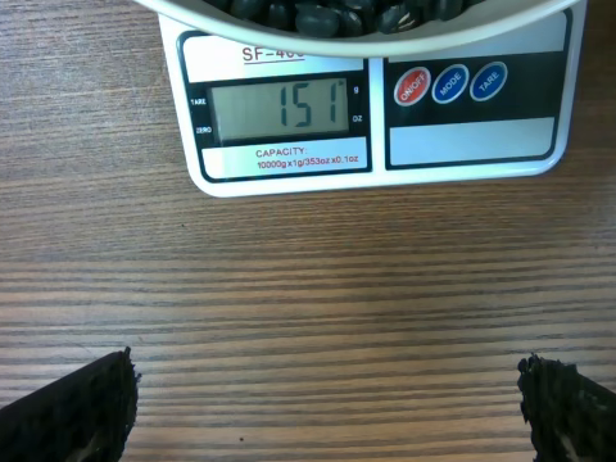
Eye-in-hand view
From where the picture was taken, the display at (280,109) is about 16.0 cm away.
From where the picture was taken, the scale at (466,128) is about 15.9 cm away.
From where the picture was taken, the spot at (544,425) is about 8.9 cm away.
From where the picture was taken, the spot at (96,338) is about 21.2 cm away.
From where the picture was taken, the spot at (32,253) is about 20.2 cm away.
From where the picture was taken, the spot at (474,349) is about 20.3 cm away.
